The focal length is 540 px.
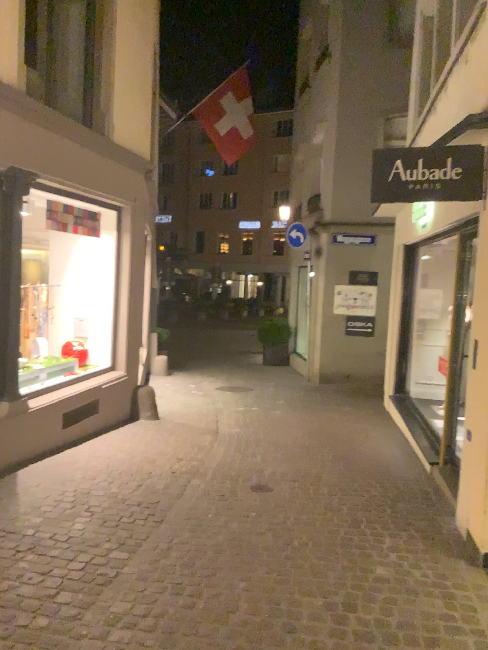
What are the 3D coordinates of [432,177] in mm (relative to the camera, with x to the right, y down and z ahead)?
(1269, -941, 3652)

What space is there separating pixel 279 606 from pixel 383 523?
1390 mm

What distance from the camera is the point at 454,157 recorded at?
144 inches

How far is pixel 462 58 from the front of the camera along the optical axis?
14.4 feet

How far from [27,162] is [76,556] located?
310 cm

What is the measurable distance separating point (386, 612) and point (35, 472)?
3.16 m

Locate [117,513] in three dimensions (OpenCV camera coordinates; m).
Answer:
(-0.91, 1.40, 3.92)

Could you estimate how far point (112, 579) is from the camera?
9.85 ft

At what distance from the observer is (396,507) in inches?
165

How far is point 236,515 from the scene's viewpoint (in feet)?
13.1

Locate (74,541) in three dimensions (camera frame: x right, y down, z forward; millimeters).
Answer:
(-1065, 1403, 3422)

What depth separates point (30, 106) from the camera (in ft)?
14.7

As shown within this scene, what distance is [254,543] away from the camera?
3523 millimetres

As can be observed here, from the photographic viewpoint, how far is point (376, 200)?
379 centimetres

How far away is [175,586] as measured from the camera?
116 inches
